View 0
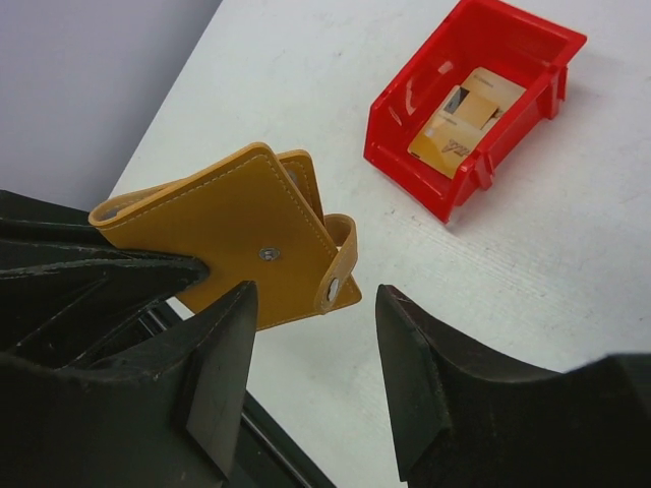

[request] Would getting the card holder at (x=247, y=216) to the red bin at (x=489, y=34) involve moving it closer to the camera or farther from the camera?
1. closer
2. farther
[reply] 2
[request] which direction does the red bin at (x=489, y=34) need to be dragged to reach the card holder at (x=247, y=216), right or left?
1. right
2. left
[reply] 2
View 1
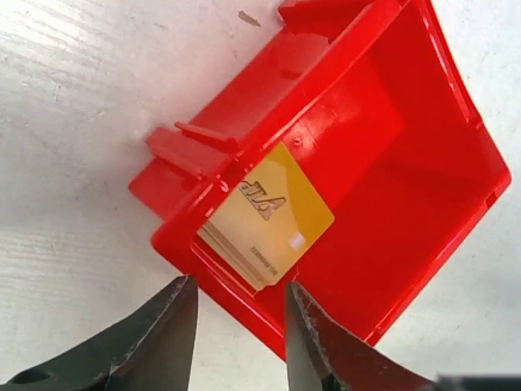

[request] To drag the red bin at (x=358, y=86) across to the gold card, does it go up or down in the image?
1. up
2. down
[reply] 2
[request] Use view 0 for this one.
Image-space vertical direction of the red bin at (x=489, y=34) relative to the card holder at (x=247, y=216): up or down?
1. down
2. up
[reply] 2
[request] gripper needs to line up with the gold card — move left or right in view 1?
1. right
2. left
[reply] 1
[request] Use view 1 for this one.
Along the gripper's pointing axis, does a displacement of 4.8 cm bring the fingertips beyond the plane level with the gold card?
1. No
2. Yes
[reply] 1
